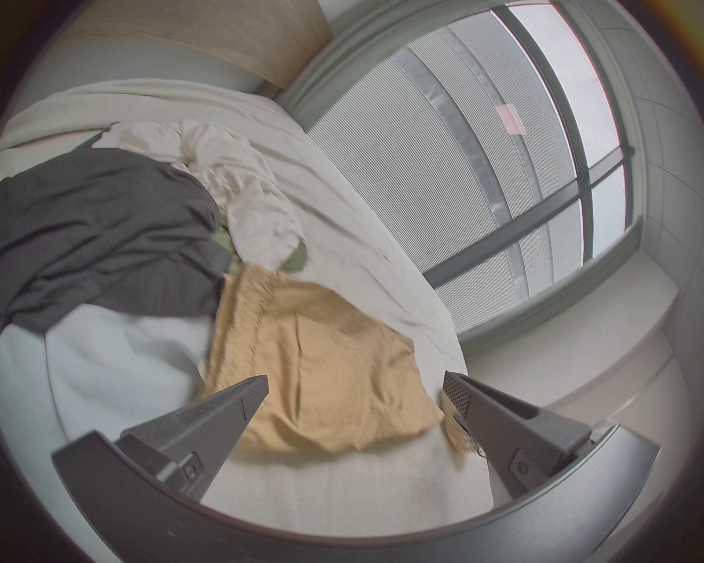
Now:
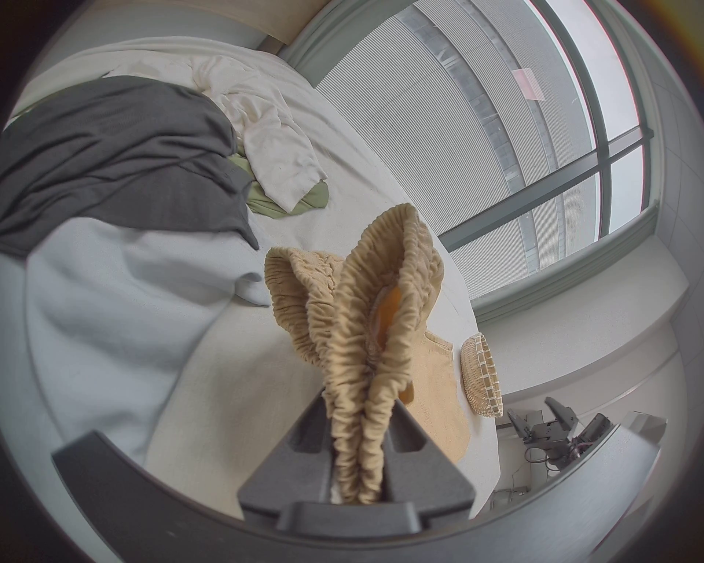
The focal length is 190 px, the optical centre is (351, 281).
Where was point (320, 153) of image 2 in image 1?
[303, 209]
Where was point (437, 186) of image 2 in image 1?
[423, 225]
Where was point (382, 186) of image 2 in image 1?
[364, 234]
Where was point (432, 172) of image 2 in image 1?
[418, 212]
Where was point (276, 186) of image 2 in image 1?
[255, 259]
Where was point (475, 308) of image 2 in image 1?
[463, 341]
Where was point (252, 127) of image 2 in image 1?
[235, 200]
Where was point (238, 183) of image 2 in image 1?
[218, 269]
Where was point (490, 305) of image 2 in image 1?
[480, 337]
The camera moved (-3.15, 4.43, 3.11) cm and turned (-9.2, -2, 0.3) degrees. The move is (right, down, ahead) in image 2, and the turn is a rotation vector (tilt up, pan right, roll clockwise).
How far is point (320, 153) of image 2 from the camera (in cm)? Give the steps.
In image 1: (303, 209)
Lens distortion: too large to triangulate
Depth ≈ 35.5 cm
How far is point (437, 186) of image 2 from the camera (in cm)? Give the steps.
In image 1: (423, 225)
Lens distortion: too large to triangulate
Depth ≈ 111.0 cm
